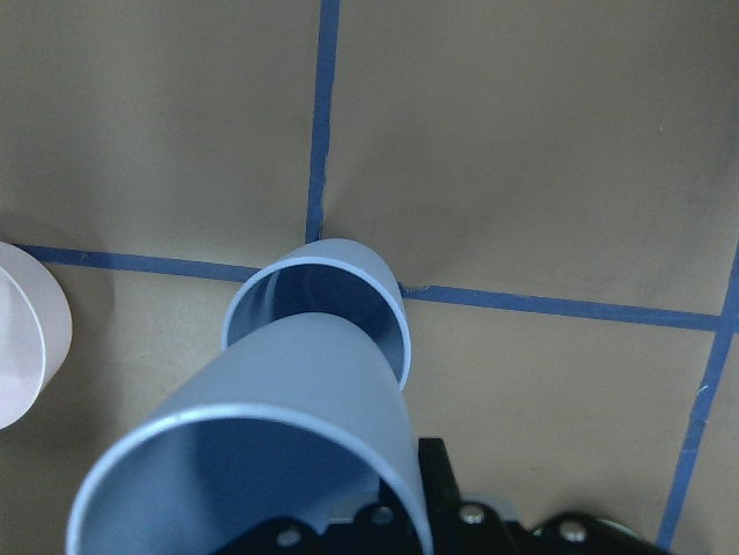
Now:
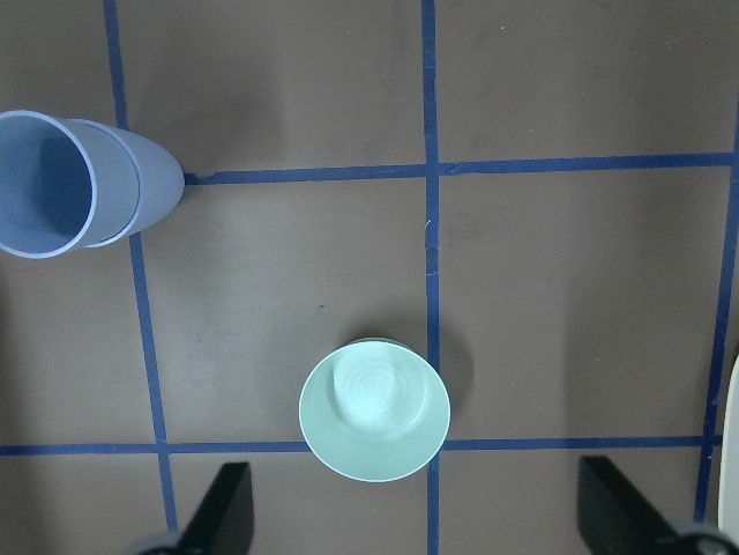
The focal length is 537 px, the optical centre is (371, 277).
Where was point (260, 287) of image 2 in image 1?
[457, 434]
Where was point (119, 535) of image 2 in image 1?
out of view
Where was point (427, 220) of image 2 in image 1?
[703, 385]
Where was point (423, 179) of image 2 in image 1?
[710, 334]
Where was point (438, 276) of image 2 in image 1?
[696, 455]
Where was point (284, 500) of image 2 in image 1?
out of view
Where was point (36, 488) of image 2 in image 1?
out of view
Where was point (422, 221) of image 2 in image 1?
[695, 384]
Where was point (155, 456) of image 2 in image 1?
out of view
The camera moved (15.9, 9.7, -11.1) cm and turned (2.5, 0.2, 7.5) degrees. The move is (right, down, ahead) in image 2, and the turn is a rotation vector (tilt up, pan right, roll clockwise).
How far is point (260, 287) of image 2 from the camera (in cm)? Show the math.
In image 1: (457, 434)
Lens distortion: small
With the camera's turn undone = (457, 434) rotated by (-2.5, -0.2, -7.5) degrees = (478, 447)
Disparity in x = 478 - 260 = 218 px
Pixels from centre = 478 - 371 = 107 px
Depth = (focal length * move right - pixels from centre * move ahead) / disparity = (537 * 15.9 - 107 * (-11.1)) / 218 = (8538.3 - (-1187.7)) / 218 = 9726 / 218 = 44.6 cm
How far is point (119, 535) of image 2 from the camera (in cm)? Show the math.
In image 1: out of view, so can't triangulate
Depth by eye ≈ 50.2 cm
